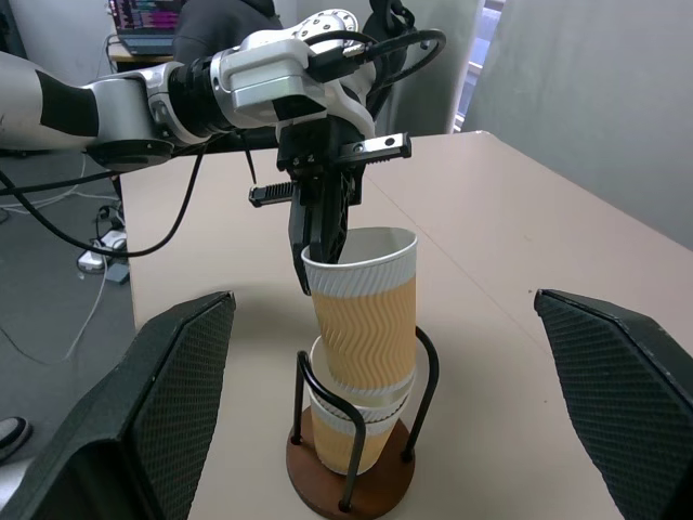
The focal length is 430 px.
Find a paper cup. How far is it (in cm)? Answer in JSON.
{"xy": [364, 295], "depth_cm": 22.1}
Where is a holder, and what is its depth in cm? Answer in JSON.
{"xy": [413, 438], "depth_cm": 30.5}
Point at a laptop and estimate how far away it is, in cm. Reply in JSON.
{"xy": [135, 15], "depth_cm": 151.5}
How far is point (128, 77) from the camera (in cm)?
33.1
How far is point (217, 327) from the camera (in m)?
0.09
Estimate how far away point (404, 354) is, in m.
0.25
